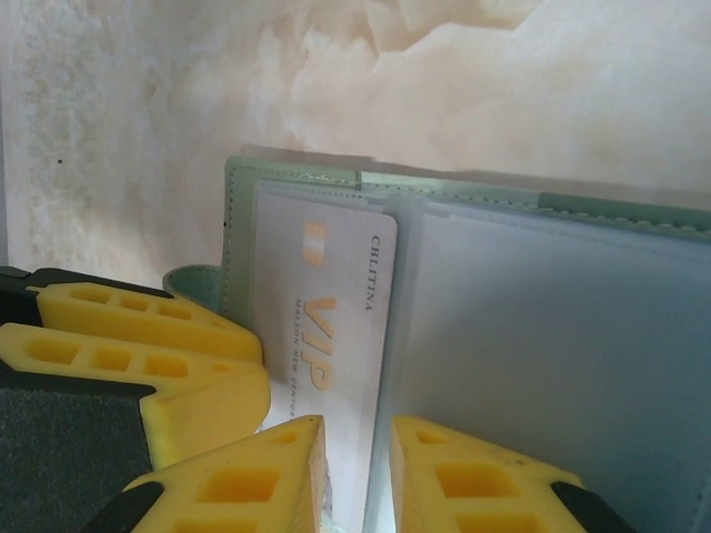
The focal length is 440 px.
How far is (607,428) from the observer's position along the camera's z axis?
0.245 ft

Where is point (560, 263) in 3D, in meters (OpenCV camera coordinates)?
(0.037, -0.001, 0.078)

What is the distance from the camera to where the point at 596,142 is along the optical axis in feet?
0.246

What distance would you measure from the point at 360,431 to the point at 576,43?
9.5 cm

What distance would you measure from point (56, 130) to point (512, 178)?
0.336 meters

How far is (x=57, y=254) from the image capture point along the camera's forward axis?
0.326 metres

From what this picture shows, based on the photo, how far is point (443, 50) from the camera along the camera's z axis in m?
0.094

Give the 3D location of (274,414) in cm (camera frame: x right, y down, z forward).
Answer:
(-2.5, 4.5, 13.7)

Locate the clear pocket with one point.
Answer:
(556,334)

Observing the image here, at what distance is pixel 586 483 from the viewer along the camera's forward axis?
0.078 metres

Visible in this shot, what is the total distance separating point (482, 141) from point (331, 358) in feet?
0.215

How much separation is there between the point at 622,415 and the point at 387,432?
0.051 metres

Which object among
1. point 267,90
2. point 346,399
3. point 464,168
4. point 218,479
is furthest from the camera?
point 267,90

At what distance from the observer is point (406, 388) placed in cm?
10.2

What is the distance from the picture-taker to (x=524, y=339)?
0.083 metres

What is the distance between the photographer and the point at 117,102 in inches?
8.76

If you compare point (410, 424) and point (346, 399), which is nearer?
point (410, 424)

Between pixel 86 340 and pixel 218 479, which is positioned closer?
pixel 218 479
